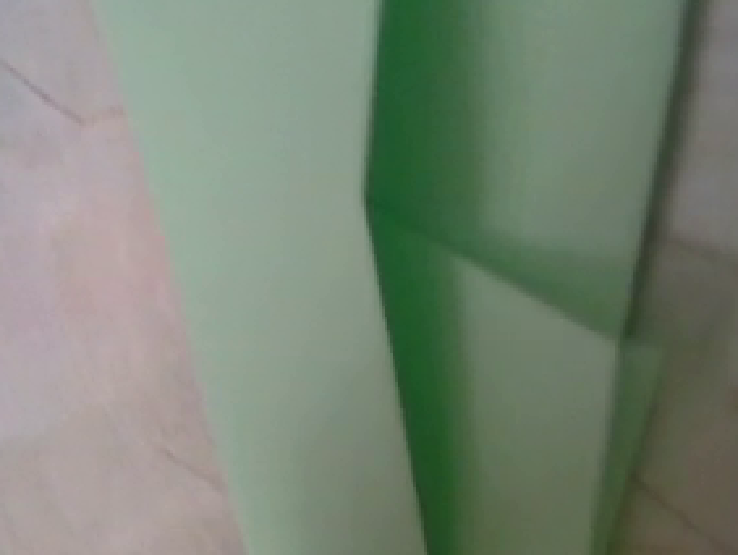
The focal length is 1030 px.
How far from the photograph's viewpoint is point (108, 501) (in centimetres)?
10.9

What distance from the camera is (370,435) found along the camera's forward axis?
75 mm

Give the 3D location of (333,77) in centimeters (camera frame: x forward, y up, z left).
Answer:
(7.0, 1.3, 0.3)

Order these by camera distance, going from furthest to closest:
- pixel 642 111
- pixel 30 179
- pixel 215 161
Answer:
pixel 30 179 → pixel 215 161 → pixel 642 111

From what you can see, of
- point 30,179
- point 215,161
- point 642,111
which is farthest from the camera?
point 30,179

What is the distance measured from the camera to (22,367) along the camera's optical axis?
0.115m

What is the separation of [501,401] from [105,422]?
53 mm

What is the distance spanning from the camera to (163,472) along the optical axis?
9.9cm

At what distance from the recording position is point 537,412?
6.5 centimetres

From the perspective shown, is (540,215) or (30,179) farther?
(30,179)

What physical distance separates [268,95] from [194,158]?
1.0cm

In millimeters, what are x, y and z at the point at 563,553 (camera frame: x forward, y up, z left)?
(67, -18, -13)

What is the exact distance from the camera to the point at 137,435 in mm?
101

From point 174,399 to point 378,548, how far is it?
0.027 m

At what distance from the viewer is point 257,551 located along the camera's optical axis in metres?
0.088

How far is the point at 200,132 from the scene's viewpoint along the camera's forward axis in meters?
0.081

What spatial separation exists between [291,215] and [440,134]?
0.015 meters

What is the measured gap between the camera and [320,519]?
0.081 metres

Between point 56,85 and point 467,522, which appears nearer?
point 467,522

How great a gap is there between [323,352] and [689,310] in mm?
28

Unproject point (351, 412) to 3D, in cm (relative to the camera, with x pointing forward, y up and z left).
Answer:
(7.6, -1.0, 0.1)
